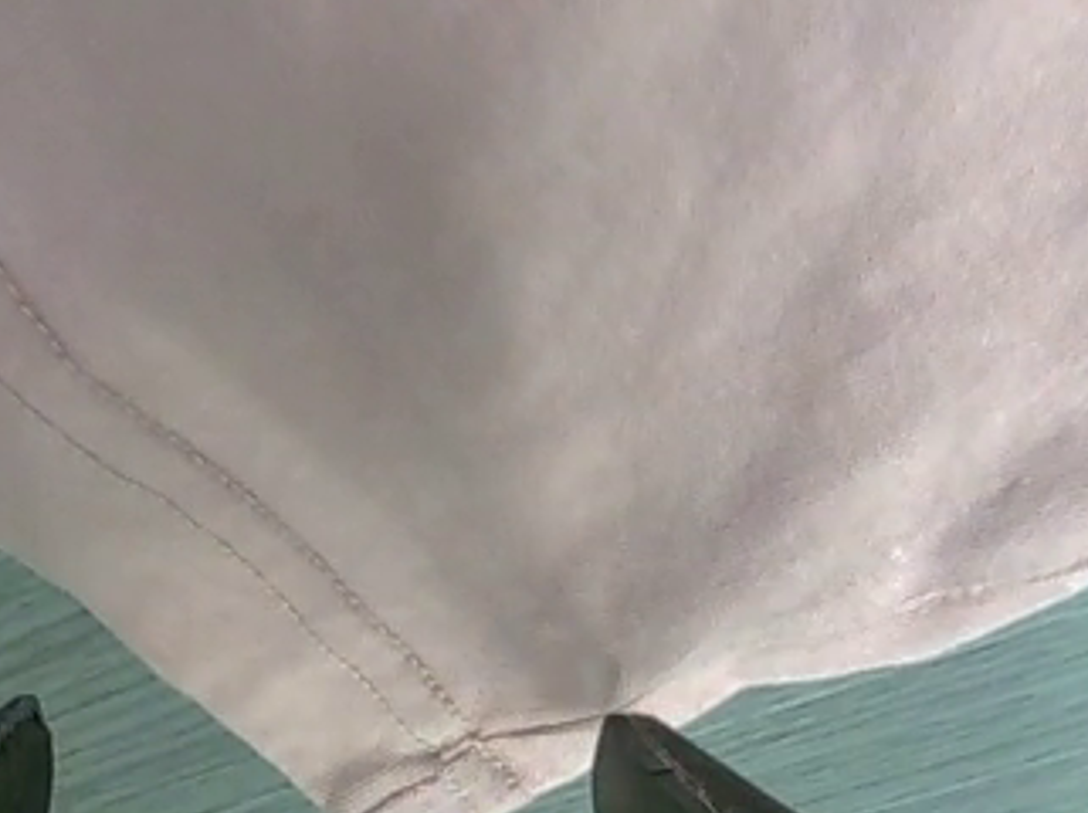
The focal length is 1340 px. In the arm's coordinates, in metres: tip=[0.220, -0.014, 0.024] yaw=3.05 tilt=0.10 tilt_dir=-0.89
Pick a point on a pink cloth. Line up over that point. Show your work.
Pink cloth: pixel (513, 238)
Where the gripper would land: (341, 633)
Gap right in the image ≈ 0.015 m
Gap up in the image ≈ 0.055 m
Image right, in the arm's axes = (cos(yaw), sin(yaw)) = (cos(3.05), sin(3.05)) = (-0.996, 0.091)
Image up, in the arm's axes = (-sin(yaw), cos(yaw)) = (-0.091, -0.996)
Move = gap right × image right + gap up × image up = 0.015 × (-0.996, 0.091) + 0.055 × (-0.091, -0.996) = (-0.020, -0.053) m
New position = tip + move = (0.220, -0.014) + (-0.020, -0.053) = (0.200, -0.067) m
Length of the move = √((-0.020)² + (-0.053)²) = 0.057 m
Lined up before moving (within 0.02 m)? 0.057 ≥ 0.02, so no
